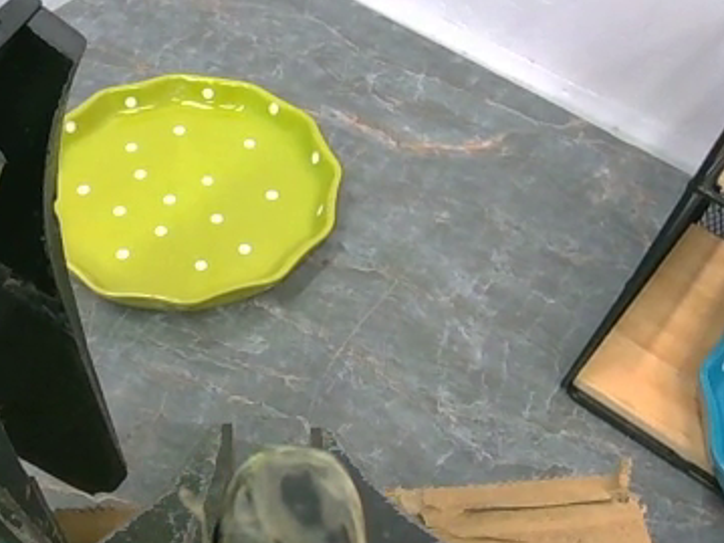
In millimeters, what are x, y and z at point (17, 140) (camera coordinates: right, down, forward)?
(-73, -28, 164)

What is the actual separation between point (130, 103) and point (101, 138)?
34 mm

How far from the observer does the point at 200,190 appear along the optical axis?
504 millimetres

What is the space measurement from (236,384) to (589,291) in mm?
224

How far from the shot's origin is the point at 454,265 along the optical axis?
499 mm

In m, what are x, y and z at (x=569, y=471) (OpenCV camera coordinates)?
(0.109, 0.105, 0.419)

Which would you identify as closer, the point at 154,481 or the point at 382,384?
the point at 154,481

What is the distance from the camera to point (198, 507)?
0.324ft

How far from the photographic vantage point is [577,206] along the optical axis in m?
0.542

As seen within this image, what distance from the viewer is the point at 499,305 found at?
483 mm

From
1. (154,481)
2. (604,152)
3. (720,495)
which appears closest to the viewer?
(154,481)

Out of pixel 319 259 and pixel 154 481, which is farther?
pixel 319 259

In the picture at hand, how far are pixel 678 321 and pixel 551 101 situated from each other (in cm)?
20.9

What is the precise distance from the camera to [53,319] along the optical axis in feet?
0.602

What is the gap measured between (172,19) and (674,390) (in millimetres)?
456

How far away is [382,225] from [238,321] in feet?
0.387

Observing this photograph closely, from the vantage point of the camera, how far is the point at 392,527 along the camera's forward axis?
0.311ft

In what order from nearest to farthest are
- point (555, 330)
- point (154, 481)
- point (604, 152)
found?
point (154, 481) < point (555, 330) < point (604, 152)

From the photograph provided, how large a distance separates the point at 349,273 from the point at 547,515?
0.297 meters

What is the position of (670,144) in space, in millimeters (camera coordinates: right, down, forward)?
(218, -89, 591)

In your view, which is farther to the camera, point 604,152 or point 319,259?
point 604,152

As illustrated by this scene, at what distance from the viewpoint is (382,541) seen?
0.295ft

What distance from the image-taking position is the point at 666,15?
55.2 cm
